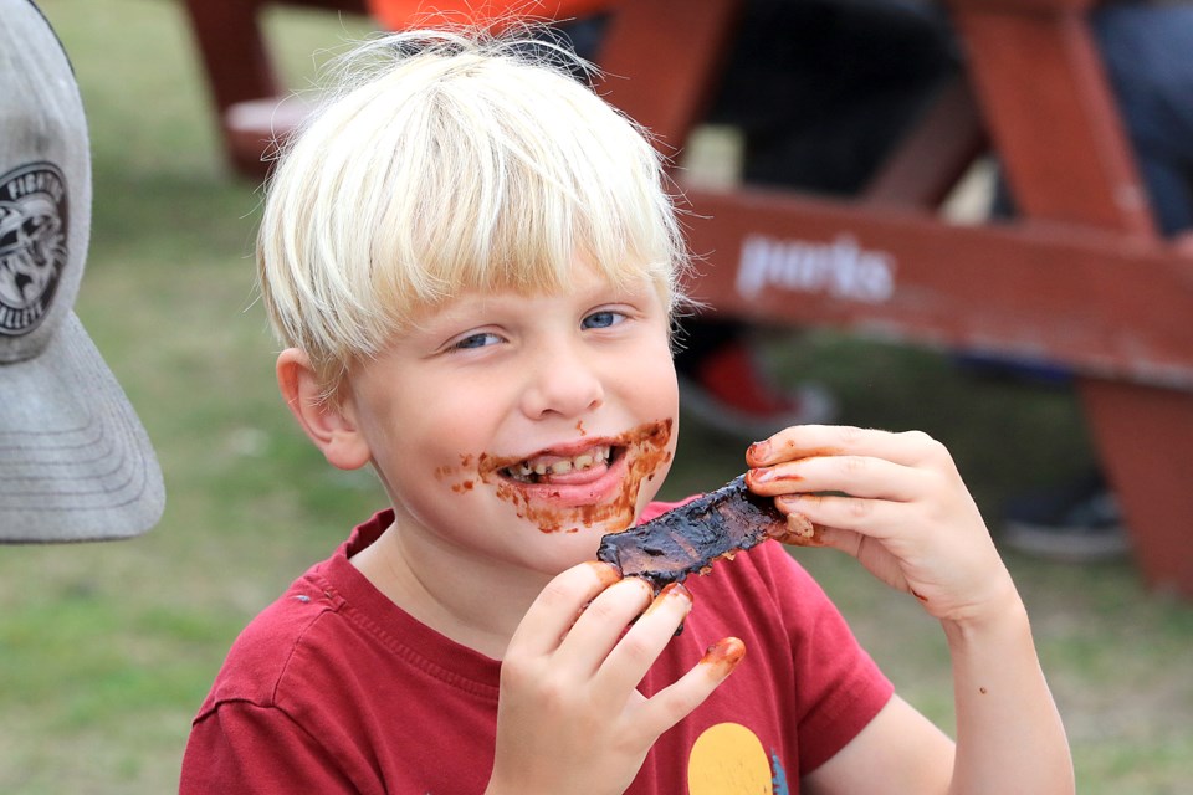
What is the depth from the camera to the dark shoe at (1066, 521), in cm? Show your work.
Opposite edges: (1002, 526), (1125, 526)
Actual size parallel to the image plane ≈ 35.6 cm
Size in pixels = 1125 − 1002 = 123 px
Focal length ≈ 1610 px
Distance from the camera = focal length × actual size / size in pixels = 1610 × 35.6 / 123 = 466.0 cm
